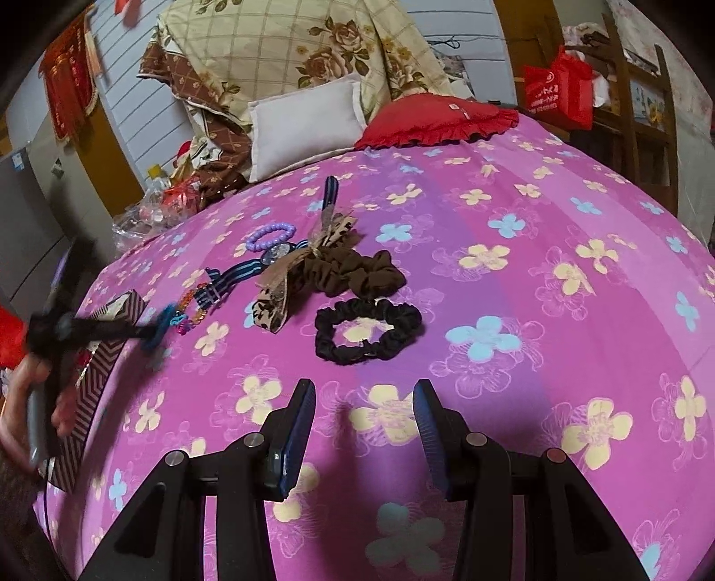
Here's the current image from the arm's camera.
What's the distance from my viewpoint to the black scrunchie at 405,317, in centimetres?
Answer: 17.1 centimetres
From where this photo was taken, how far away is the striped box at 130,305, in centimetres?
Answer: 31.5 centimetres
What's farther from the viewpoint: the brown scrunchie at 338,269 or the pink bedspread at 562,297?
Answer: the brown scrunchie
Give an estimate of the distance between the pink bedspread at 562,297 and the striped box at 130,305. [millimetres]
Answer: 522 millimetres
